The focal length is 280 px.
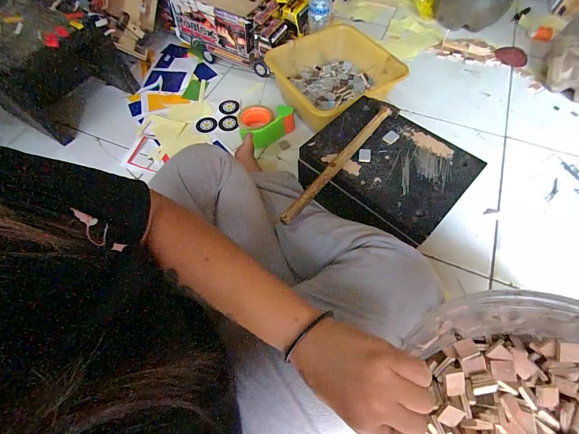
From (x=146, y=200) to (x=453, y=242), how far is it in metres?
0.57

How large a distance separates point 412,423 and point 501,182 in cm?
62.9

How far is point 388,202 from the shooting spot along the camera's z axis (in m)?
0.48

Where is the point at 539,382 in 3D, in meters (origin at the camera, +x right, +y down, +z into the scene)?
(0.275, 0.182, 0.305)

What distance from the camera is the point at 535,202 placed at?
0.62 meters

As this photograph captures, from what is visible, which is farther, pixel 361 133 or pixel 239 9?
pixel 239 9

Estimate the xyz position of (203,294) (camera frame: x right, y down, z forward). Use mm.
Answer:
(-83, 75, 269)

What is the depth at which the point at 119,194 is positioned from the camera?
10.81 inches

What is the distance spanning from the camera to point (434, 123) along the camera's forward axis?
73.1 cm

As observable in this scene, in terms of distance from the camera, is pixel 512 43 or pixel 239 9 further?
pixel 512 43

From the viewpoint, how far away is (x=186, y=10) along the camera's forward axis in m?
0.73

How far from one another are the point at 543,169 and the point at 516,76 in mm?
352

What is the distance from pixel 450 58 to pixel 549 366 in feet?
2.91

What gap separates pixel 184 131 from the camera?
0.75m

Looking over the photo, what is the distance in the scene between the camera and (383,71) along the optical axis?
2.259 feet

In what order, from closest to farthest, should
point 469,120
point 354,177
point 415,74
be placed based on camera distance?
1. point 354,177
2. point 469,120
3. point 415,74

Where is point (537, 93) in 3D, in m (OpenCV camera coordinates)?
(0.705, -0.351, 0.790)

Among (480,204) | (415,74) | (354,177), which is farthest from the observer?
(415,74)

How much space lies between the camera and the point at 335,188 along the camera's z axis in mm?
522

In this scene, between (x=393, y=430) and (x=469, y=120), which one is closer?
(x=393, y=430)

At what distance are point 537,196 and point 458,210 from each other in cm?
19.7

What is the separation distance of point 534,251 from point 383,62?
547 millimetres

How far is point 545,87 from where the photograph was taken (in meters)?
0.79
